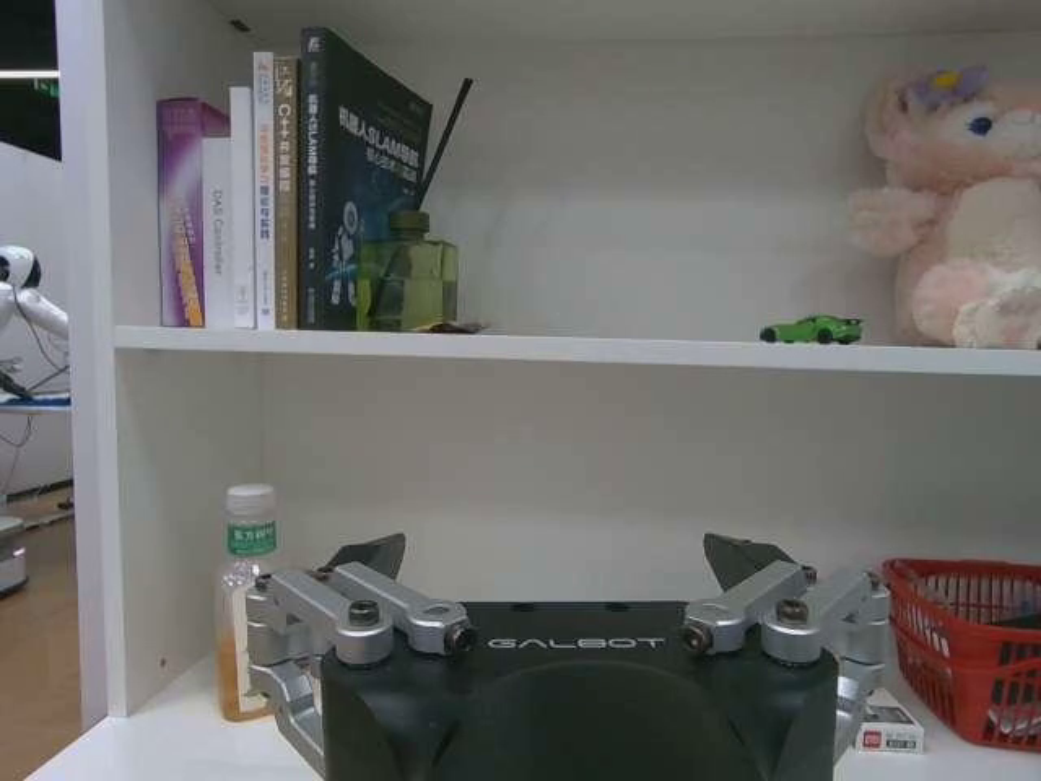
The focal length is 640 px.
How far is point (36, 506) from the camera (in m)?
3.762
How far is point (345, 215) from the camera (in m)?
0.589
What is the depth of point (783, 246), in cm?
68.9
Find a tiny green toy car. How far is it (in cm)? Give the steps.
Pixel: (814, 329)
Endpoints: (762, 329), (862, 329)
Apparent span = 862 - 762 = 100 px
Real span ≈ 8.0 cm
Distance = focal length * real span / apparent span = 640 * 8.0 / 100 = 51.2 cm
